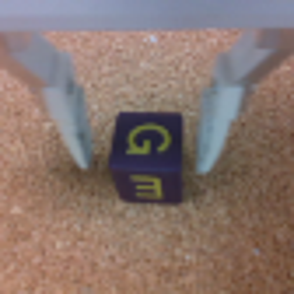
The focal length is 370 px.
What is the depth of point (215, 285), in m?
0.167
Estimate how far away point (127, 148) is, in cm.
17.1
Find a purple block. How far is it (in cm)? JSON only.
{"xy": [145, 162], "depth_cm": 16.5}
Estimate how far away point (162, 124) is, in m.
0.177
